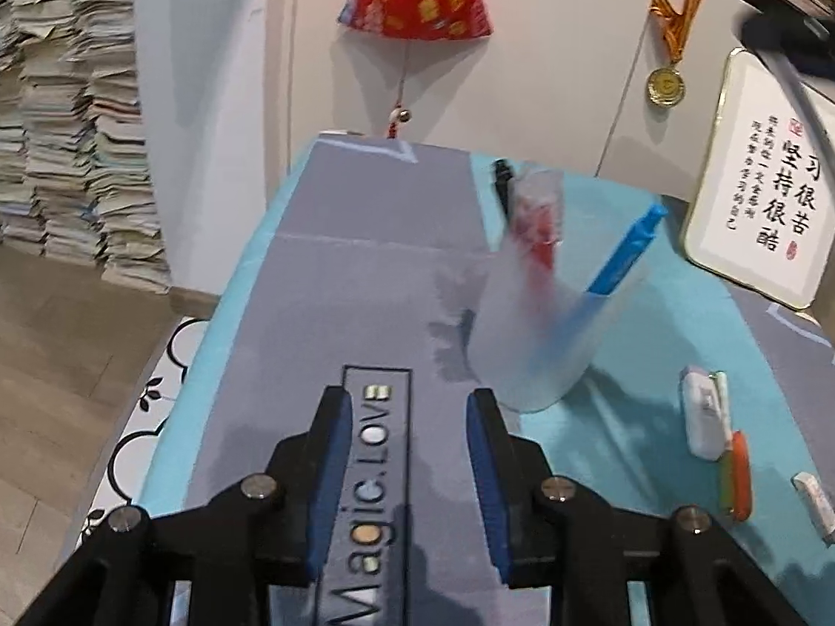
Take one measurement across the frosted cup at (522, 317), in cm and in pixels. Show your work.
True size ≈ 6.9 cm
Edges: (477, 305), (604, 339)
Size in the image = √((604 − 477)² + (339 − 305)²) = 131 px
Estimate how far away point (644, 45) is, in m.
0.551
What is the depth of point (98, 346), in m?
0.795
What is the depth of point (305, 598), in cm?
15.0
